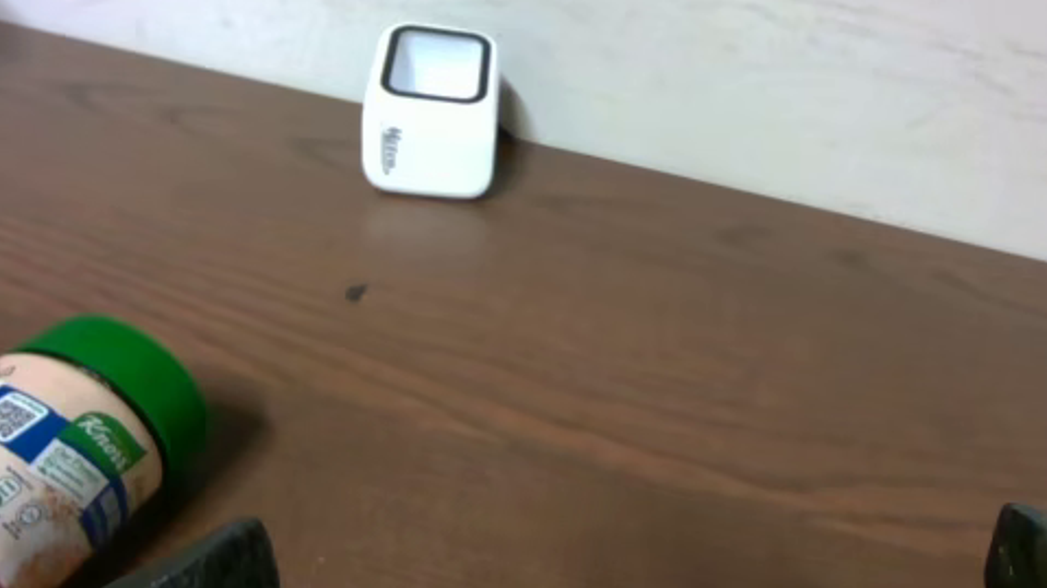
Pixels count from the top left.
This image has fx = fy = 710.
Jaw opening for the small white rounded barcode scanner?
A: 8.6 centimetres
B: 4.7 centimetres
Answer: A: 8.6 centimetres
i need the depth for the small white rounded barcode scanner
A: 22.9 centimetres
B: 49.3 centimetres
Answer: B: 49.3 centimetres
